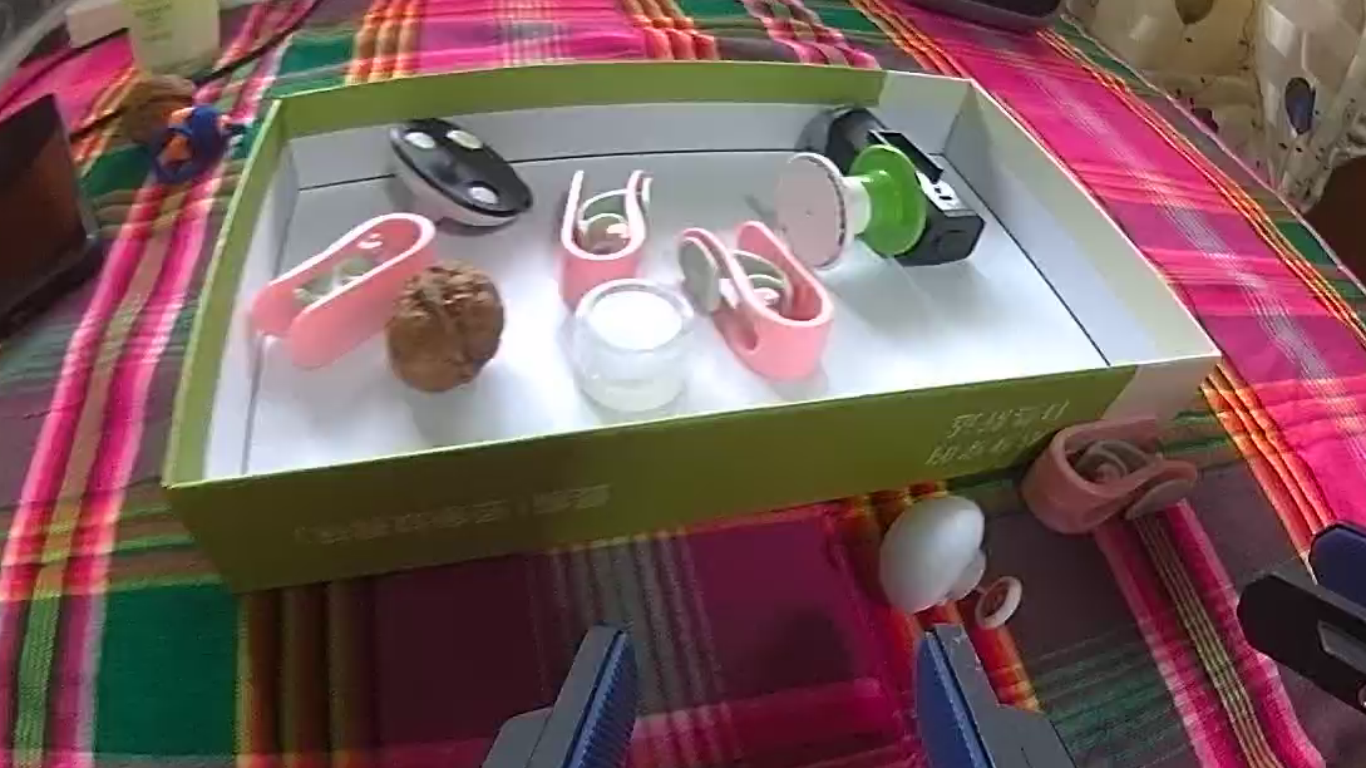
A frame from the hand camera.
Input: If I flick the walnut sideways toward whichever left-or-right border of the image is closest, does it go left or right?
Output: Left
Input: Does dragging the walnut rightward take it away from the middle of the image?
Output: No
